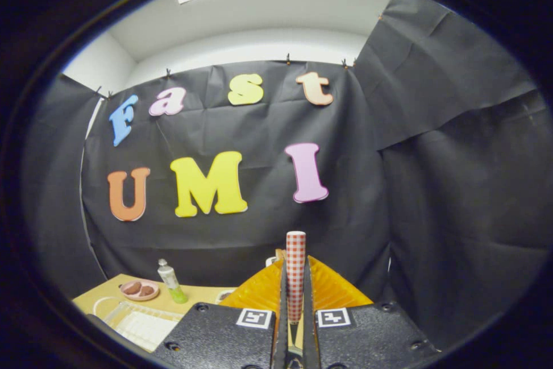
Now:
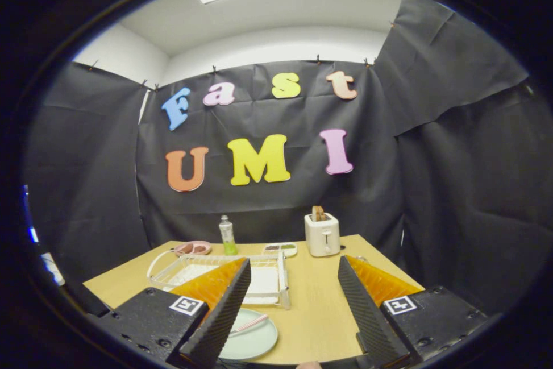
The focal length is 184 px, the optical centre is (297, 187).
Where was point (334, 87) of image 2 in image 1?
[305, 90]
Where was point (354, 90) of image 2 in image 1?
[329, 95]
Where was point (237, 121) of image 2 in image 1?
[183, 135]
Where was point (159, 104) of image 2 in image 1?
[107, 114]
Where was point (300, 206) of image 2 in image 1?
[261, 244]
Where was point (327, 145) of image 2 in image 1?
[294, 165]
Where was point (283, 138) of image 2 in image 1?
[237, 156]
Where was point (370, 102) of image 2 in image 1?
[348, 109]
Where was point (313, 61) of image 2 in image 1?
[282, 61]
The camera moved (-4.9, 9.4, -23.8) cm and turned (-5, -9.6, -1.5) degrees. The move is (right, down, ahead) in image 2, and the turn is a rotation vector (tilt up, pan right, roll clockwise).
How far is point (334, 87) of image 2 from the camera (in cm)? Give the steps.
Same point in image 1: (305, 90)
Lens distortion: too large to triangulate
Estimated depth ~ 106.3 cm
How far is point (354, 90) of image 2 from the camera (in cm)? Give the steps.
Same point in image 1: (329, 95)
Lens distortion: too large to triangulate
Estimated depth ~ 106.6 cm
